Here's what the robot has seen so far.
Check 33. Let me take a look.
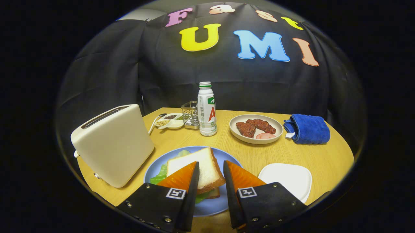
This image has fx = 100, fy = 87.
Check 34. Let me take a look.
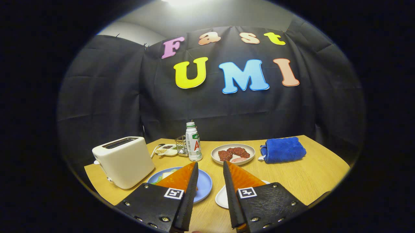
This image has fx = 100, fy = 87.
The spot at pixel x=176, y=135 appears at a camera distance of eighty-five centimetres.
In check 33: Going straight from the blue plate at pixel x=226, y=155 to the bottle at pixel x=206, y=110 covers eighteen centimetres.
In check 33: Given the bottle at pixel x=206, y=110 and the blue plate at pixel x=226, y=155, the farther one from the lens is the bottle.
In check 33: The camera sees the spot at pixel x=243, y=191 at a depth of six centimetres.
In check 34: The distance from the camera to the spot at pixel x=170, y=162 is forty-four centimetres.
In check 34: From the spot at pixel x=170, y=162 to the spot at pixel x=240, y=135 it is fifty-one centimetres.
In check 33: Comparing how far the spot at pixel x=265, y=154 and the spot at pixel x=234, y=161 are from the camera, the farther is the spot at pixel x=265, y=154.
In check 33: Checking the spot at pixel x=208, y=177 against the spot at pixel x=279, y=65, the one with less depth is the spot at pixel x=208, y=177.
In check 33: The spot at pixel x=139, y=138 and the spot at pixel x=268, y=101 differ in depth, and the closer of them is the spot at pixel x=139, y=138.
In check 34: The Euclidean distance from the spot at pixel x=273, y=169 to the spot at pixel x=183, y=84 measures eighty-nine centimetres.
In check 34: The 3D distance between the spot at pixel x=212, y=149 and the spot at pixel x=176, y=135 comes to forty centimetres.
